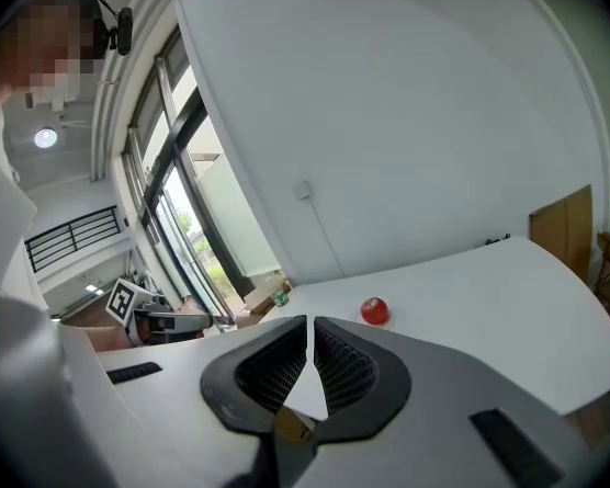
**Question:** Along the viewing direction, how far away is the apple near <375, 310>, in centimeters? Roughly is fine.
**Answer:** Around 42 centimeters.

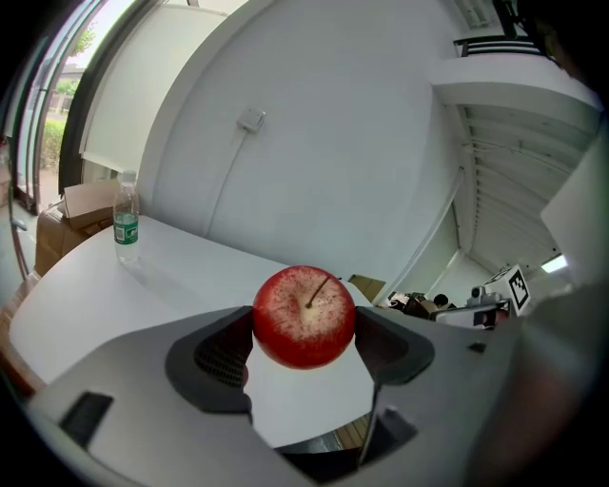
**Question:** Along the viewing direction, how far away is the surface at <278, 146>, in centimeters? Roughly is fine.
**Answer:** Around 51 centimeters.

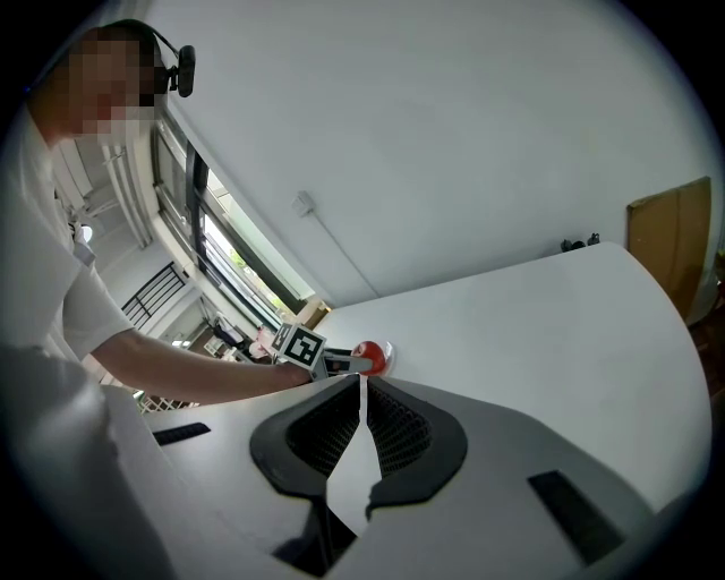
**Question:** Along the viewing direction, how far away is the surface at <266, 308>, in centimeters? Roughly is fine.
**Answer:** Around 229 centimeters.

